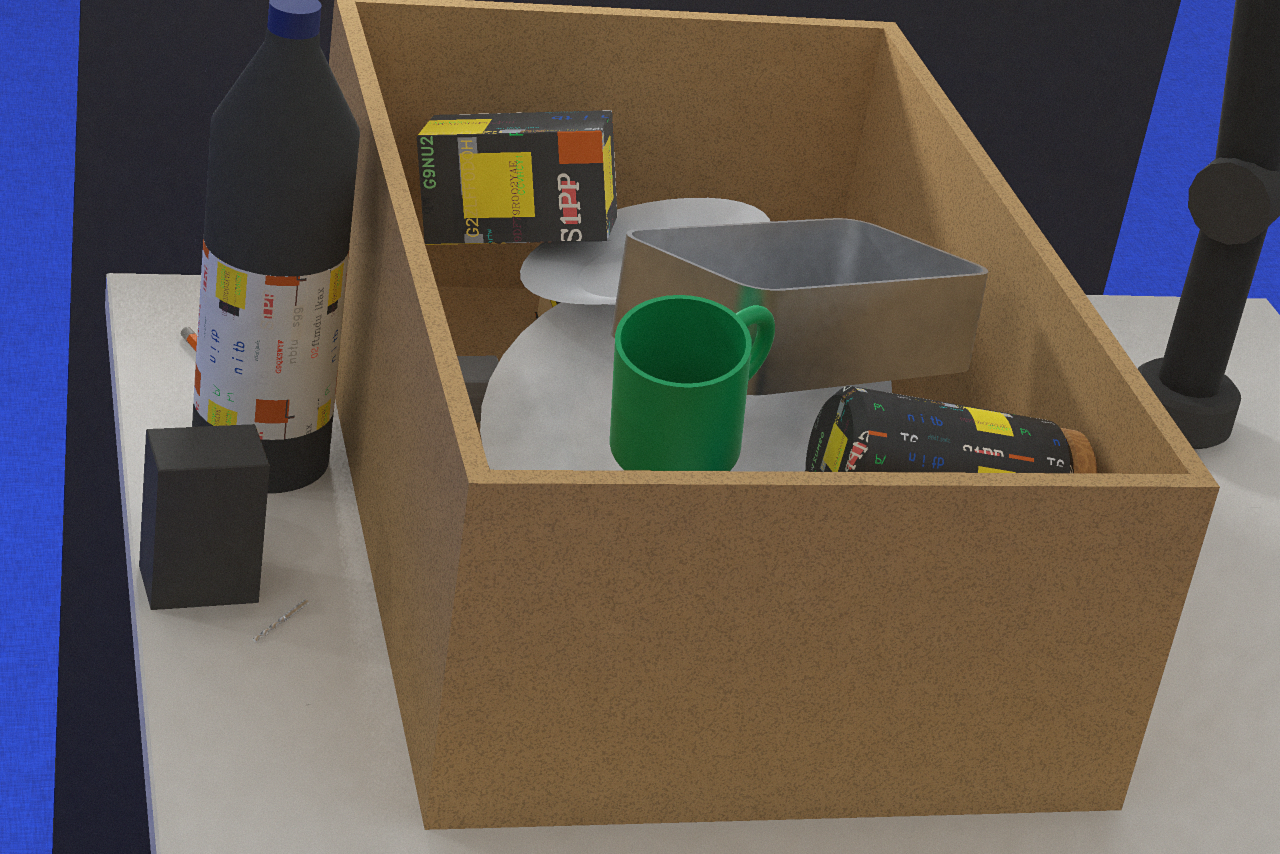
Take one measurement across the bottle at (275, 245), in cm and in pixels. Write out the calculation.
Actual span ≈ 8.7 cm
Edges: (203, 241), (348, 250)
Apparent span = √((348 − 203)² + (250 − 241)²) = 145 px
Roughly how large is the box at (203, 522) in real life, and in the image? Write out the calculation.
Actual span ≈ 10.7 cm
Edges: (199, 606), (208, 426)
Apparent span = √((208 − 199)² + (606 − 426)²) = 180 px
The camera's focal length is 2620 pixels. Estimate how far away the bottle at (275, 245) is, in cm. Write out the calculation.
Distance from the camera = focal length × actual span ÷ apparent span = 2620 × 8.7 ÷ 145 = 157.2 cm
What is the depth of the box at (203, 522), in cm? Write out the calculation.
Distance from the camera = focal length × actual span ÷ apparent span = 2620 × 10.7 ÷ 180 = 155.7 cm
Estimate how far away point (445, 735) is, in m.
1.358
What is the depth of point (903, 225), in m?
1.812
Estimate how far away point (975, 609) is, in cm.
138.6
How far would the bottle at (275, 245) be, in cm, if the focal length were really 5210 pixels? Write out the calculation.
Distance from the camera = focal length × actual span ÷ apparent span = 5210 × 8.7 ÷ 145 = 312.6 cm
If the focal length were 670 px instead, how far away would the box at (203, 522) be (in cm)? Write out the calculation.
Distance from the camera = focal length × actual span ÷ apparent span = 670 × 10.7 ÷ 180 = 39.8 cm
